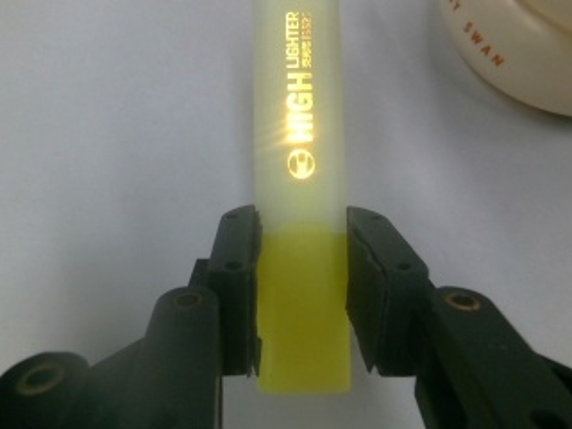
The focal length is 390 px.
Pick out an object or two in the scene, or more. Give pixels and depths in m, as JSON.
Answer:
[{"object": "yellow highlighter", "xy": [302, 222], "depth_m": 0.082}]

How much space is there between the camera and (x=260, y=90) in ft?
0.295

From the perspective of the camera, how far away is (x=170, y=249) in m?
0.136

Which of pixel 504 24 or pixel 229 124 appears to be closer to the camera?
pixel 504 24

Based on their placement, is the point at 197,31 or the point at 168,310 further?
the point at 197,31

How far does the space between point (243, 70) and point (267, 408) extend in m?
0.122

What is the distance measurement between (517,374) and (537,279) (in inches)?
3.55

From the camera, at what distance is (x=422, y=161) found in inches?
5.50

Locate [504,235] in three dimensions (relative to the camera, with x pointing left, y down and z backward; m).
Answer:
(-0.072, 0.007, -0.132)

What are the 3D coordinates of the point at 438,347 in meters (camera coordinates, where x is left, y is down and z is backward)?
(-0.024, 0.021, -0.063)

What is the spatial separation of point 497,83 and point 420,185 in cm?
4.2

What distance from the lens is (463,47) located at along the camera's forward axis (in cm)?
13.5

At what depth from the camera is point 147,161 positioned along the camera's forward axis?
5.71 inches

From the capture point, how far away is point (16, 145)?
0.150m

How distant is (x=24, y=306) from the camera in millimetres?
134

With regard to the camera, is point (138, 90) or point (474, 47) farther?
point (138, 90)

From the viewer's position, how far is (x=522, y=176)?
0.136m

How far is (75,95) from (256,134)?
0.351 ft
